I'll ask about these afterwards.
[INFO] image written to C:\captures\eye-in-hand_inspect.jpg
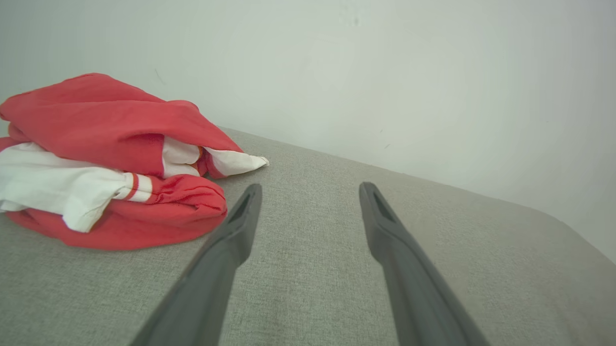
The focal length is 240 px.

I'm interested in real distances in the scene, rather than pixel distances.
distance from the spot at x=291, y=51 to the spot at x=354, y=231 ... 0.454 meters
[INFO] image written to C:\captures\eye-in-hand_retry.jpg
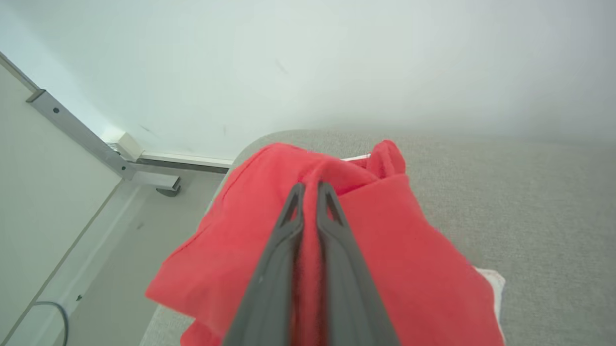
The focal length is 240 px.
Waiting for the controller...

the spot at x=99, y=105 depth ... 0.605 meters
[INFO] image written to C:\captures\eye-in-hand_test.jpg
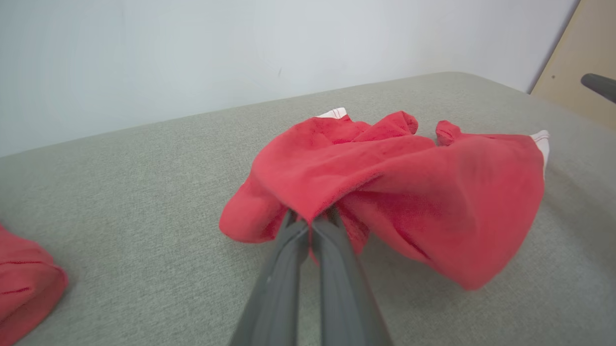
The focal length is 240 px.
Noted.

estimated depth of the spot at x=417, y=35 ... 0.701 meters
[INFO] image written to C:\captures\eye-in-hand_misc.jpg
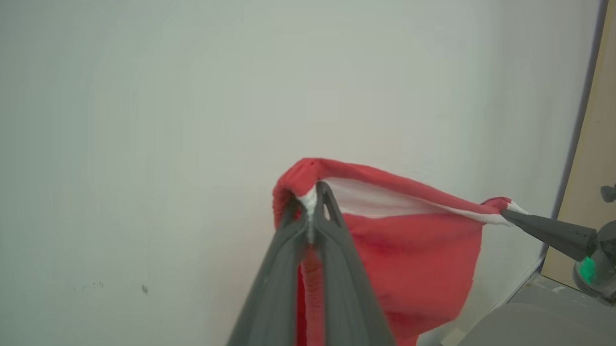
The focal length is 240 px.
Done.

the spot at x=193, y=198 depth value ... 0.223 meters
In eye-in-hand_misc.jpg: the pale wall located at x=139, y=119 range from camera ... 0.190 meters
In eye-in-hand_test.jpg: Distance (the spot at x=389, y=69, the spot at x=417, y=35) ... 0.120 meters
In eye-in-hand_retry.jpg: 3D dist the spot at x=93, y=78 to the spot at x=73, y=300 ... 0.565 meters
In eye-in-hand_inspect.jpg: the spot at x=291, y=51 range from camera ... 0.559 meters
